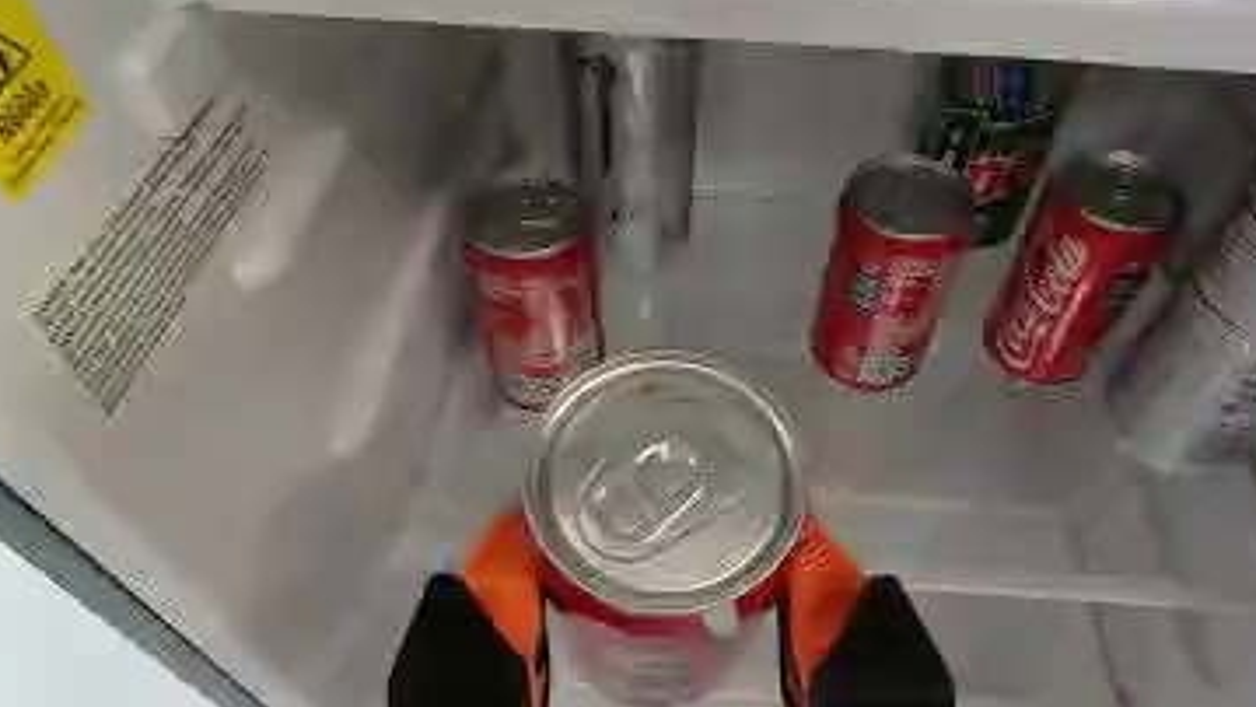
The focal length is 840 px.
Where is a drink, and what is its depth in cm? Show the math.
Pixel: (530, 250)
Endpoints: (479, 304), (593, 283)
Span in pixels = sqrt((593 - 479)^2 + (304 - 283)^2) = 116 px
True span: about 5.0 cm
Distance = focal length * true span / span in pixels = 840 * 5.0 / 116 = 36.2 cm
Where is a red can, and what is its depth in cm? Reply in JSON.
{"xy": [1103, 218], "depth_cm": 34.8}
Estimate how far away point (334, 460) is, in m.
0.294
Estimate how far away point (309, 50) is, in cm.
24.3
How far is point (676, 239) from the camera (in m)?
0.458
